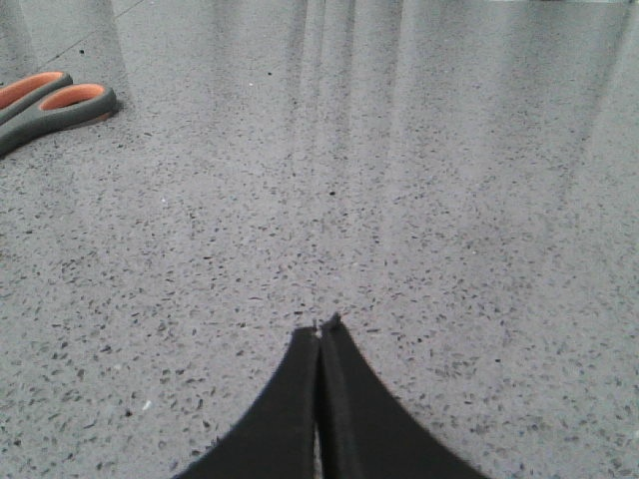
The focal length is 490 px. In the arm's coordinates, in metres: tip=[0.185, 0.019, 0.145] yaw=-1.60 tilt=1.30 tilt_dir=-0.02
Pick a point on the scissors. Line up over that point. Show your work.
Scissors: at (41, 104)
Where the gripper would land: (332, 453)
Gap right in the image ≈ -0.176 m
Gap up in the image ≈ 0.225 m
Image right, in the arm's axes = (cos(yaw), sin(yaw)) = (cos(-1.60), sin(-1.60)) = (-0.029, -1.000)
Image up, in the arm's axes = (-sin(yaw), cos(yaw)) = (1.000, -0.029)
Move = gap right × image right + gap up × image up = -0.176 × (-0.029, -1.000) + 0.225 × (1.000, -0.029) = (0.230, 0.169) m
New position = tip + move = (0.185, 0.019) + (0.230, 0.169) = (0.415, 0.188) m
Distance to move = √(0.230² + 0.169²) = 0.285 m
Already lined up (within 0.02 m)? 0.285 ≥ 0.02, so no
